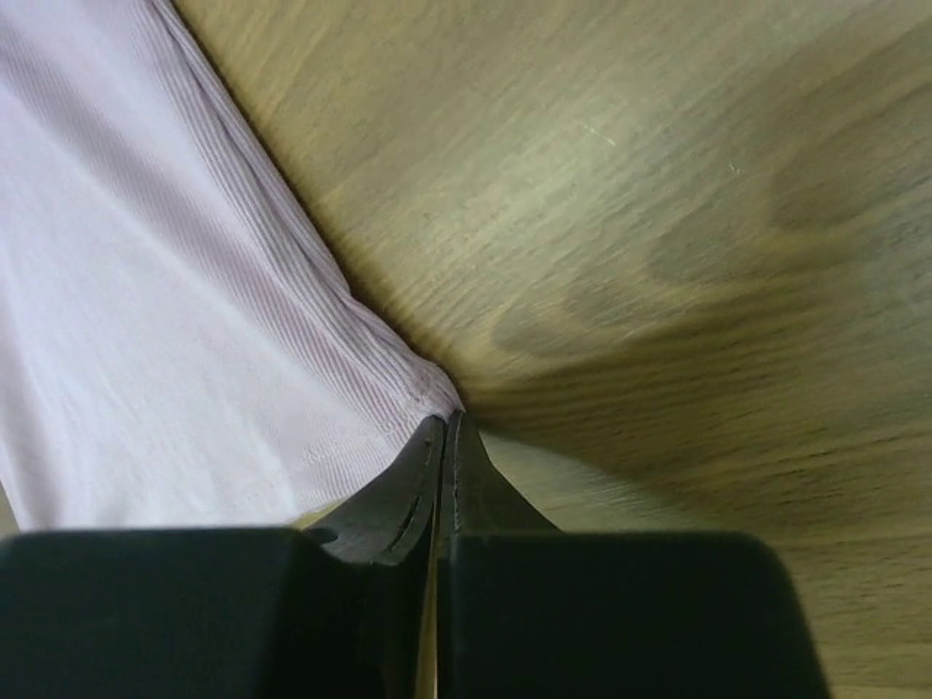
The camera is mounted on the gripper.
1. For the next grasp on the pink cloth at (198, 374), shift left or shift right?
left
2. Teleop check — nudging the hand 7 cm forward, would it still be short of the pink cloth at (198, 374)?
No.
